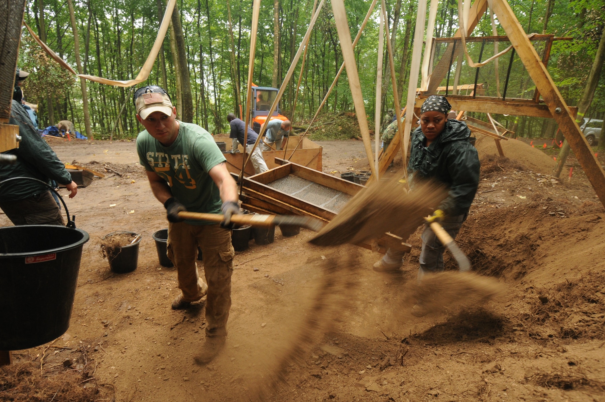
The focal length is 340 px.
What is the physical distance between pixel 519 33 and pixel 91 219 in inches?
261

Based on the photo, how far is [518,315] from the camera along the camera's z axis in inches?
101

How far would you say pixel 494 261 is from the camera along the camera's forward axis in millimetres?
3999

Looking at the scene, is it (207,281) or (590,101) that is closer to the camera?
(207,281)

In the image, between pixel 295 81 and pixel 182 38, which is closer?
pixel 182 38

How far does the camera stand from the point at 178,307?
3348 mm

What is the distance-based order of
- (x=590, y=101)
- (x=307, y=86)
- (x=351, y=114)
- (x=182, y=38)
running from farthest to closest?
1. (x=307, y=86)
2. (x=351, y=114)
3. (x=182, y=38)
4. (x=590, y=101)

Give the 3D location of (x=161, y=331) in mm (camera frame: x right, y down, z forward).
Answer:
(-1246, 1155, 3036)

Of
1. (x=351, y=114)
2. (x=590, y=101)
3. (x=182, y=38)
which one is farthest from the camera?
(x=351, y=114)

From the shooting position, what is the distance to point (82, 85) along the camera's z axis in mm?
14439

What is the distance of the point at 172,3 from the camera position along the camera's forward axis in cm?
242

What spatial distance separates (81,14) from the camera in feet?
69.4

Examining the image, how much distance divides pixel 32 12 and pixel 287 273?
2558 centimetres

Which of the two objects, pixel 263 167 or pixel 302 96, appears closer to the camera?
pixel 263 167

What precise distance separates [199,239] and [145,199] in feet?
16.8

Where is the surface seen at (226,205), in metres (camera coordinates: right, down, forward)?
(-0.44, 0.03, 1.99)

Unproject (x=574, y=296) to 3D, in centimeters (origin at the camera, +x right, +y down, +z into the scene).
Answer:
(191, 67, 240)

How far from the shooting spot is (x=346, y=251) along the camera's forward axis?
103 inches

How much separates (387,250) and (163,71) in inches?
721

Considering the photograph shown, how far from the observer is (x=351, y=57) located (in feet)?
7.03

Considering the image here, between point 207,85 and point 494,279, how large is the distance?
28.4 meters

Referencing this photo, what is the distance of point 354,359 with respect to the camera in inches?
100

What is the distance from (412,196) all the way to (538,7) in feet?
53.4
